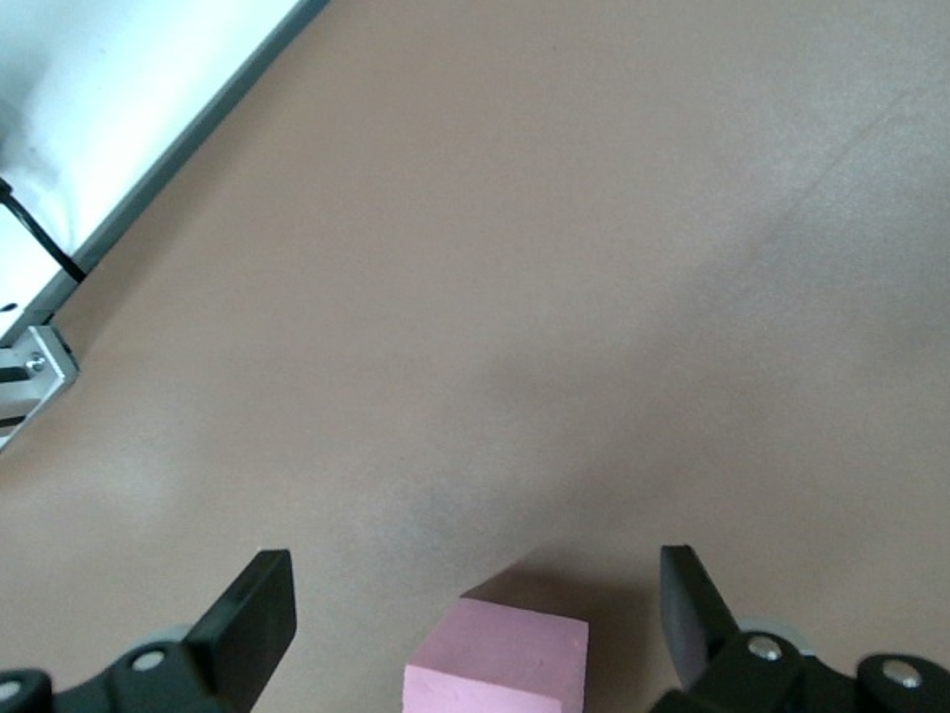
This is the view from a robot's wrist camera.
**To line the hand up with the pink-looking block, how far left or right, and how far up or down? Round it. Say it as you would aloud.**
Right: zero centimetres and down: eight centimetres.

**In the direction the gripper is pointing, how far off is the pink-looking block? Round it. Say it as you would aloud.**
Eight centimetres.

